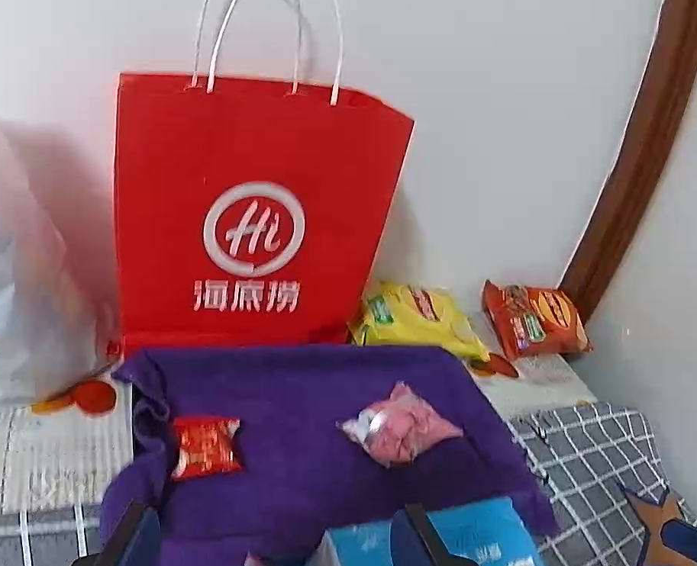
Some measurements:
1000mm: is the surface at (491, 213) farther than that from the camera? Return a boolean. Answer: false
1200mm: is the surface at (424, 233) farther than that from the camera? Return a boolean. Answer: false
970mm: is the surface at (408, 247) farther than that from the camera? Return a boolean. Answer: false
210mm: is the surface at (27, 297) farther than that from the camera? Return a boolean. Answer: true
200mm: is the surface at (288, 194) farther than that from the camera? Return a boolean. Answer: true
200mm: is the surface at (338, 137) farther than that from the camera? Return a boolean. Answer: true
